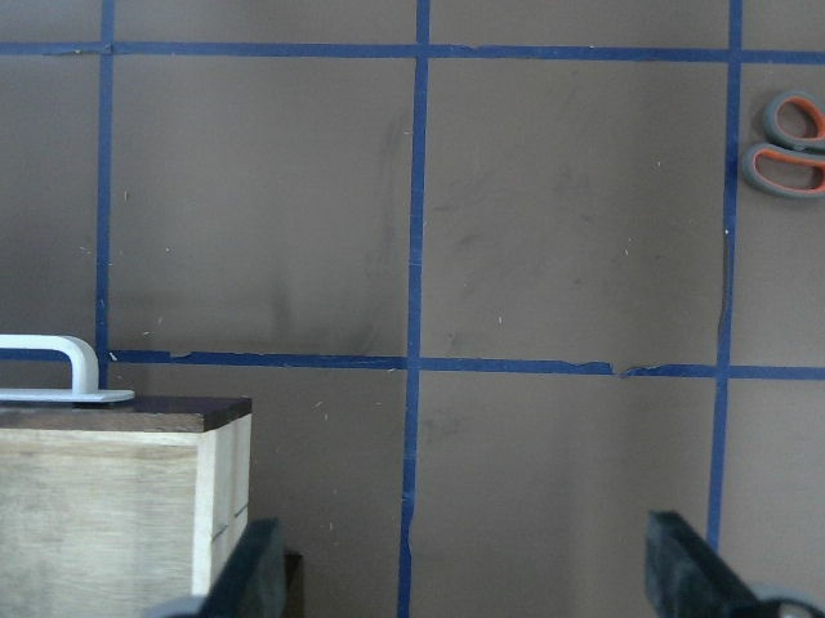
Prompt: To centre the scissors in a zoomed-in view, which direction should the image itself be dragged, left or right?
Response: Left.

Prompt: Moving sideways at a steady speed, the handle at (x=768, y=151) would exit the picture slowest by heading which way, right or left?
Response: Left.

